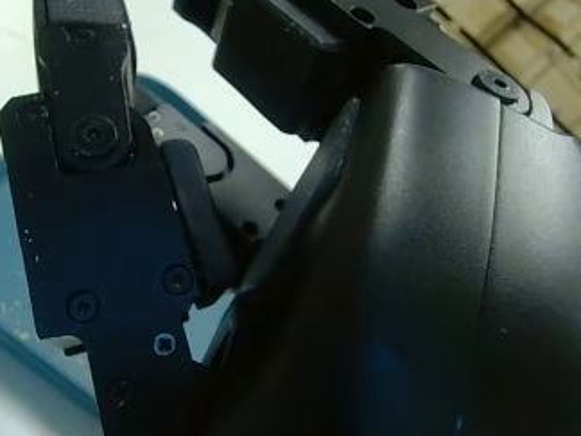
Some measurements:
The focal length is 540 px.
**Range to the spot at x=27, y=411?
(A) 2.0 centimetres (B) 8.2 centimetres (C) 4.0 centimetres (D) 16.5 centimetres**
(D) 16.5 centimetres

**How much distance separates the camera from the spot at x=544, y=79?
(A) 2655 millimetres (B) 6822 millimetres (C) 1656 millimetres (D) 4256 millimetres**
(A) 2655 millimetres

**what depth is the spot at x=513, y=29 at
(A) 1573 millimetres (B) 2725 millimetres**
(B) 2725 millimetres

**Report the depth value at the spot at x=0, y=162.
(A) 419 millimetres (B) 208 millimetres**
(B) 208 millimetres

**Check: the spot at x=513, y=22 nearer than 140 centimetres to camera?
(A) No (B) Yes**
(A) No

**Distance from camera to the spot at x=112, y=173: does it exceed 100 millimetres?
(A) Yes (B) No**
(B) No

